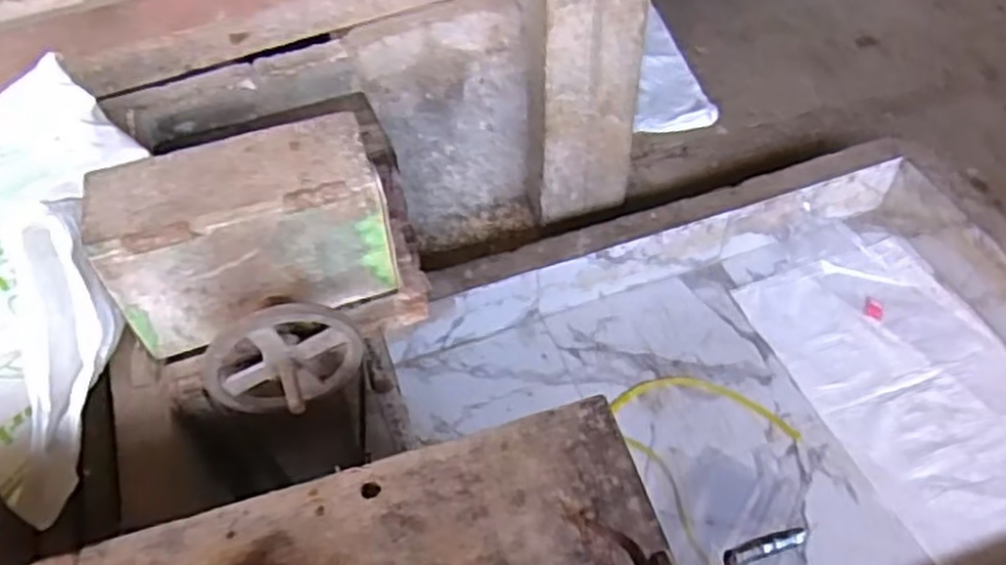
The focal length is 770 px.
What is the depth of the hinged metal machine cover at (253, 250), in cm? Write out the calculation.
Edge pixels: (94, 265), (390, 200)
Physical span ≈ 41.2 cm
Span in the image = √((390 - 94)² + (265 - 200)²) = 303 px
Depth = focal length × physical span / span in the image = 770 × 41.2 / 303 = 104.7 cm
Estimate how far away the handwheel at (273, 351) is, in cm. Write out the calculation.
Edge pixels: (202, 359), (363, 359)
Physical span ≈ 20.5 cm
Span in the image = 363 - 202 = 161 px
Depth = focal length × physical span / span in the image = 770 × 20.5 / 161 = 98.0 cm
